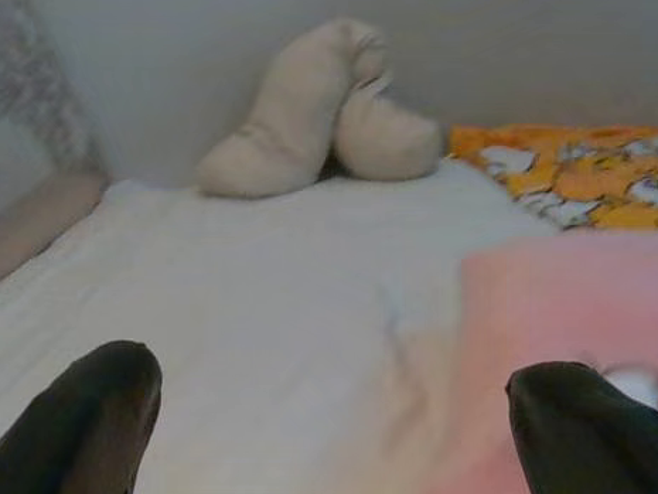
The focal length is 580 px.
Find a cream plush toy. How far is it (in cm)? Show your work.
Position in the image: (319, 101)
Edge pixels: (303, 36), (320, 169)
Span in the image = sqrt((320 - 303)**2 + (169 - 36)**2) = 134 px
Real span ~ 23.9 cm
Distance = focal length * real span / span in the image = 580 * 23.9 / 134 = 103.4 cm
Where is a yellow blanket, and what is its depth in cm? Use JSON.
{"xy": [614, 177], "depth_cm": 91.8}
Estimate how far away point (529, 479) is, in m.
0.10
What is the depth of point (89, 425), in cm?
7.2
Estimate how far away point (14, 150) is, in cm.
94.4
